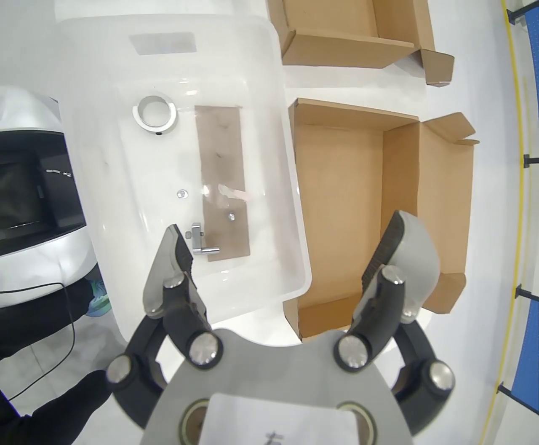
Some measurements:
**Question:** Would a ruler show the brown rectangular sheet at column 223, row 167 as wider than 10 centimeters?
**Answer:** No

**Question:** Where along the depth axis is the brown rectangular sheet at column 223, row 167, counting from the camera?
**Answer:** 281 millimeters

